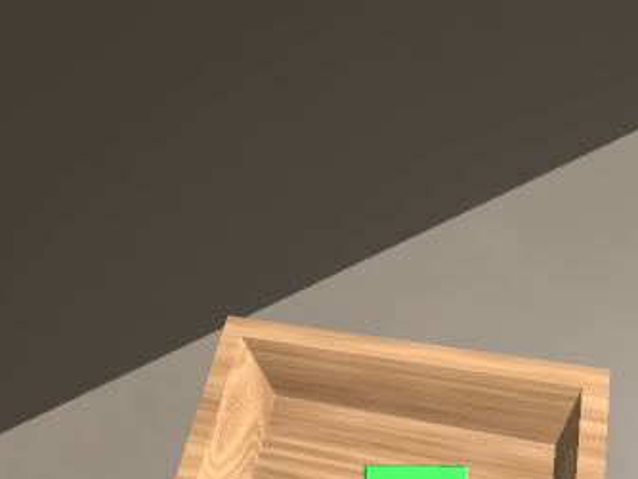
Input: Camera-to-point at (463, 184) range (meters)? Reply in plain English.
Output: The estimated depth of the point at (463, 184) from the camera is 1.37 metres.
Input: I want to know how far the point at (23, 317) is from the camera. [meters] Reply in plain English.
Output: In this image, the depth of the point at (23, 317) is roughly 1.37 metres.
Input: how far apart the point at (327, 323) and the point at (167, 422)
[meters] Reply in plain English.
Output: The straight-line distance between the point at (327, 323) and the point at (167, 422) is 0.09 metres.
Input: Looking from the camera, how much further away is the point at (327, 323) than the point at (491, 476) (meters)? Reply in plain English.
Output: The distance from the camera to the point at (327, 323) exceeds that to the point at (491, 476) by 0.05 metres.
